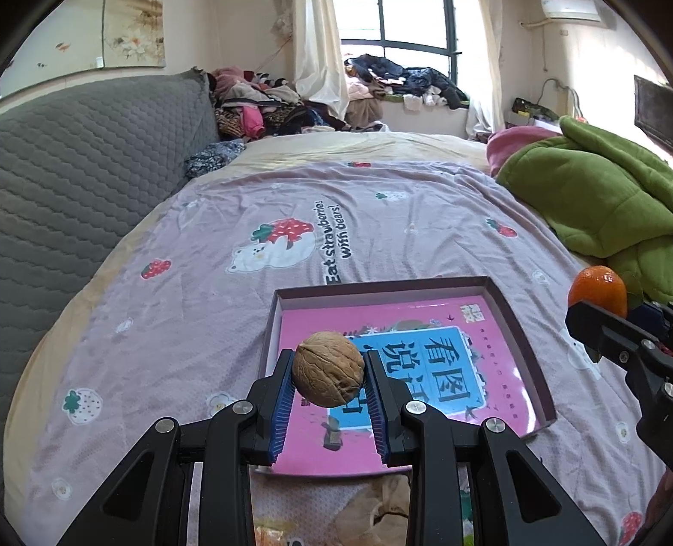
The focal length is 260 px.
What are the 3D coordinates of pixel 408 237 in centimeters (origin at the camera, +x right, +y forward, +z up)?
(12.8, 46.0, 6.5)

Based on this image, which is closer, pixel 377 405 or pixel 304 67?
pixel 377 405

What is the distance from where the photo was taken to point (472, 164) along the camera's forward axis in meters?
0.870

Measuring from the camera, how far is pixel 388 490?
0.145 m

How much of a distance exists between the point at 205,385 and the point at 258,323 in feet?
0.349

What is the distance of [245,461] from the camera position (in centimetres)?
6.0

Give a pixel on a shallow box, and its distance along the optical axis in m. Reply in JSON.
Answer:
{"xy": [509, 323], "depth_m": 0.280}

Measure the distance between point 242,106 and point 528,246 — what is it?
5.528 ft

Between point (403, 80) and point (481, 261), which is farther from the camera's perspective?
point (403, 80)

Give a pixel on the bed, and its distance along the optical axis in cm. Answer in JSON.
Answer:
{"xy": [209, 234], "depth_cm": 50.1}

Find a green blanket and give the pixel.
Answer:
[601, 200]

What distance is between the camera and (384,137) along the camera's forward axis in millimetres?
1217

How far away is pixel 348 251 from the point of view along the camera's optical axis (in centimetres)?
43.3

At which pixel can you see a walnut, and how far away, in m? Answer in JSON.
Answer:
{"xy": [328, 368], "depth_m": 0.095}

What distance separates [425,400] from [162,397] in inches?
11.56

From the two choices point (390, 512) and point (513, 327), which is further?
point (513, 327)

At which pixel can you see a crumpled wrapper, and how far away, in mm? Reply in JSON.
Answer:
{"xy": [379, 508], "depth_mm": 133}

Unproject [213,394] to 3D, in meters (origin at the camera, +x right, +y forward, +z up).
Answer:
(-0.134, 0.243, -0.131)

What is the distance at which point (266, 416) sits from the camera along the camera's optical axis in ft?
0.235

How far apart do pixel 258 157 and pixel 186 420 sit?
1063 mm

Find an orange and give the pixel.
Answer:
(596, 287)

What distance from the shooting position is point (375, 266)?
0.405 metres

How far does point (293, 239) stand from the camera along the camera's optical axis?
18.28 inches
